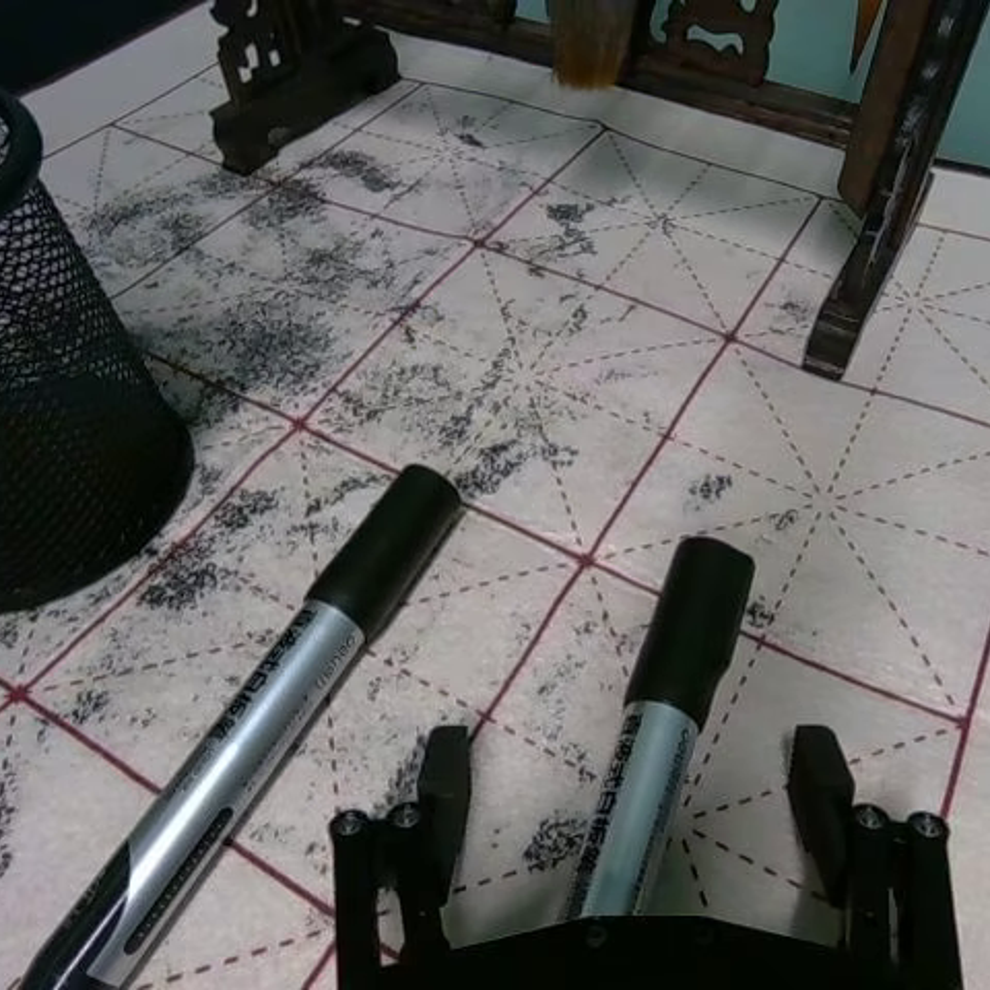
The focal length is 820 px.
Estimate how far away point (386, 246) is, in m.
0.305
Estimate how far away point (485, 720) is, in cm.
19.2
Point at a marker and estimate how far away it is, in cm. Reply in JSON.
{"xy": [100, 943], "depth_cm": 14.9}
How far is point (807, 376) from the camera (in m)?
0.262
